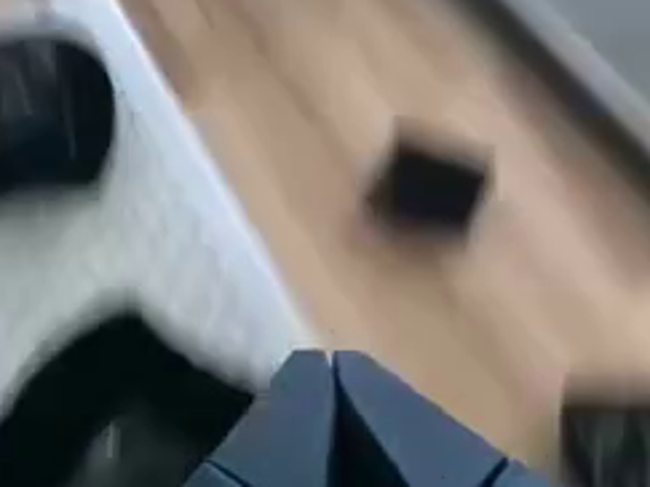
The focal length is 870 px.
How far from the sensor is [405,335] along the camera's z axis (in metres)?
0.466

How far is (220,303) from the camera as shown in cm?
29.9

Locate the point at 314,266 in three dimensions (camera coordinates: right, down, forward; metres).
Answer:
(-0.007, 0.013, 0.489)

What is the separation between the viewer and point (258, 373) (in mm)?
285

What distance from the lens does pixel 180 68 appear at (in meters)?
0.573

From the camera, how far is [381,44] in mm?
584

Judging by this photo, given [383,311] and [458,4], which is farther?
[458,4]

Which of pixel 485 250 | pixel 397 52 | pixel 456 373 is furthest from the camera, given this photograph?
pixel 397 52

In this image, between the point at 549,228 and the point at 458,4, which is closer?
the point at 549,228

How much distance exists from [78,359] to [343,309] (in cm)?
23.9

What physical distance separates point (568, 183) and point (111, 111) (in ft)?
0.992

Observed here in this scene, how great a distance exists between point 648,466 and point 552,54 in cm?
26.9

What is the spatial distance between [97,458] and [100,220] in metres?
0.098

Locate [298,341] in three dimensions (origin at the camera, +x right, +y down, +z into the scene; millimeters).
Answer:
(-9, 33, 292)

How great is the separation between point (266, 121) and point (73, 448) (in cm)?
33.0

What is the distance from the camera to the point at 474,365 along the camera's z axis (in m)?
0.457

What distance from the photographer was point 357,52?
58.1 centimetres

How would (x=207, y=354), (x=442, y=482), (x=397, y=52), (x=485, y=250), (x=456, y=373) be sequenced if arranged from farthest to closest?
(x=397, y=52) → (x=485, y=250) → (x=456, y=373) → (x=207, y=354) → (x=442, y=482)

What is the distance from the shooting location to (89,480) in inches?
9.81

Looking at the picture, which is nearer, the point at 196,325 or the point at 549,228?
the point at 196,325

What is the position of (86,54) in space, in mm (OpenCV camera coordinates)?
(-92, -73, 331)

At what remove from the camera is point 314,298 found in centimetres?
47.7

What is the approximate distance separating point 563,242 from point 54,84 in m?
0.300
